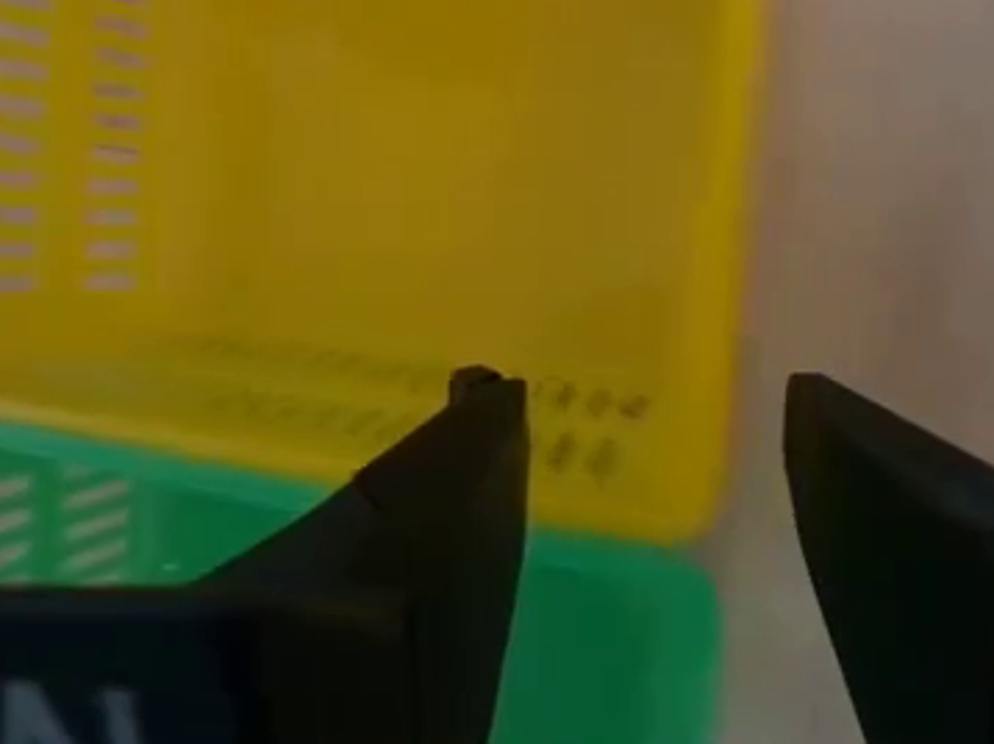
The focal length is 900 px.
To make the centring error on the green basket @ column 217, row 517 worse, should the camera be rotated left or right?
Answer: right
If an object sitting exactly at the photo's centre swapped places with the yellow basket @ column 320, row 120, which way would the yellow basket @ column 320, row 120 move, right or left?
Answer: right
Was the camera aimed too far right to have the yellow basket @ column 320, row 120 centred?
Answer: yes
